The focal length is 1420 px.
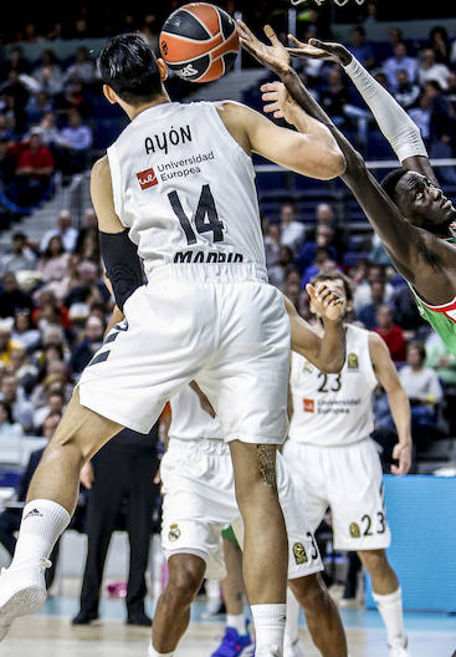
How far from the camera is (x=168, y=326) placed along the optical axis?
462cm

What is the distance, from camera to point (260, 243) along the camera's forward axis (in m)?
4.88

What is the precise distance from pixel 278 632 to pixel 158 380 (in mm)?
902

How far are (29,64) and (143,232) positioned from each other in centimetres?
1788

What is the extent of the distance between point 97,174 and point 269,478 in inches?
47.1

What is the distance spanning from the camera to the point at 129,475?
36.5ft

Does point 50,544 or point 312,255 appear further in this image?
point 312,255

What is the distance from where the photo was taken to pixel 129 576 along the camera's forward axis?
11073mm

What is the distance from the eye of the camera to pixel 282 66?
4.96m

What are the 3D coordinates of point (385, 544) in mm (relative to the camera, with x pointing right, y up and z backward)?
(951, -1299, -8544)

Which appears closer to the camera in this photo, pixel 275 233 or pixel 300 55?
pixel 300 55

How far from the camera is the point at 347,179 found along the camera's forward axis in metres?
5.12

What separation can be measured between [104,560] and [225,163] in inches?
270

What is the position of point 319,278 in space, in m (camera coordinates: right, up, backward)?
(0.50, 0.28, -7.75)

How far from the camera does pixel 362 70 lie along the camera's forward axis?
5.70 m

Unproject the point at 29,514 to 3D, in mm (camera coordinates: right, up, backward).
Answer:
(-632, -591, -4550)

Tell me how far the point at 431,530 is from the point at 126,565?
3.63 m

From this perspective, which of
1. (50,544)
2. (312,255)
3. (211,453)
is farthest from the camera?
(312,255)

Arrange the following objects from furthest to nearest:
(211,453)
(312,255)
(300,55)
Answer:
1. (312,255)
2. (211,453)
3. (300,55)

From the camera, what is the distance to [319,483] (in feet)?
28.8

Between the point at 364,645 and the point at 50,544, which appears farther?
the point at 364,645

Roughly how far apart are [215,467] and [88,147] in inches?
520

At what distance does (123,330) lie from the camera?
185 inches
